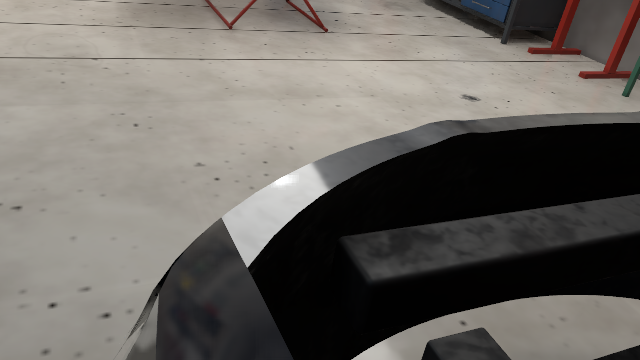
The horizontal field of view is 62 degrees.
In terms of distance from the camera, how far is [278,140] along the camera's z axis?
235.0 centimetres

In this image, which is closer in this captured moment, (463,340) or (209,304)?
(209,304)

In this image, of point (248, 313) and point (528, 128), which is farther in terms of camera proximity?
point (528, 128)

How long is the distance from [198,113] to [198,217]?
0.842 meters

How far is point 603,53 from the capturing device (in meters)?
4.422

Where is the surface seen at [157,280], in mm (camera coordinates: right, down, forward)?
(-458, 284, 1489)

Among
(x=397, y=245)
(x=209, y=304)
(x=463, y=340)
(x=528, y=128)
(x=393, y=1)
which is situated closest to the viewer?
(x=209, y=304)

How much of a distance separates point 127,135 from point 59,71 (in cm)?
79.0

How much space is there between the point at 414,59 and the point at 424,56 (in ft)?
0.478

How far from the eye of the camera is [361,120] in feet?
8.781

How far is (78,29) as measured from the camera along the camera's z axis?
3.272 meters

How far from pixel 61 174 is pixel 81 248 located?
0.443 meters

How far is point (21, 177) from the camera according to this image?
5.989 feet

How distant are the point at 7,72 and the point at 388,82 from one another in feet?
6.748

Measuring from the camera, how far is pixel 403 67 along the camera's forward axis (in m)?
3.554

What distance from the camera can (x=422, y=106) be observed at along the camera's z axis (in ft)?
9.748

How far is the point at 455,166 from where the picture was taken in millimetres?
989

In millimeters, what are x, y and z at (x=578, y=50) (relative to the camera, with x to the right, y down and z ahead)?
(2238, -1121, 4568)

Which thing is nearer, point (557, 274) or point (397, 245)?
point (397, 245)

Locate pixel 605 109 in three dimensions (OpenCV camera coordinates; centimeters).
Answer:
(183.6, -45.3, 339.4)

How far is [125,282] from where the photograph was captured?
146.4 centimetres

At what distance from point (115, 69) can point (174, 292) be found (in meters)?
2.656

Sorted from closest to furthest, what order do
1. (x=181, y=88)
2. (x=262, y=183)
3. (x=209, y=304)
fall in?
(x=209, y=304), (x=262, y=183), (x=181, y=88)
